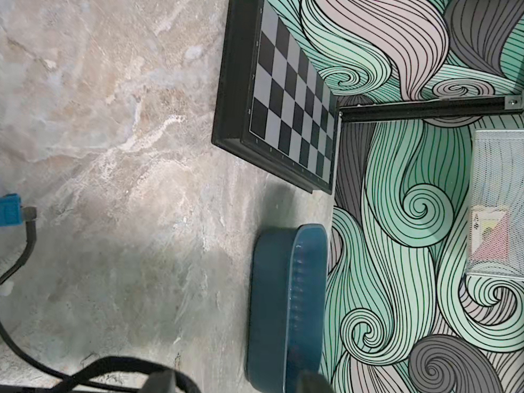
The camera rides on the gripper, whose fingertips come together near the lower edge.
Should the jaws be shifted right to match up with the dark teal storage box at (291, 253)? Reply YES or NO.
YES
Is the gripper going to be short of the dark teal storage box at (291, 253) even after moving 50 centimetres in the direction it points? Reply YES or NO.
NO
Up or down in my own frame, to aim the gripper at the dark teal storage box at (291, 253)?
down
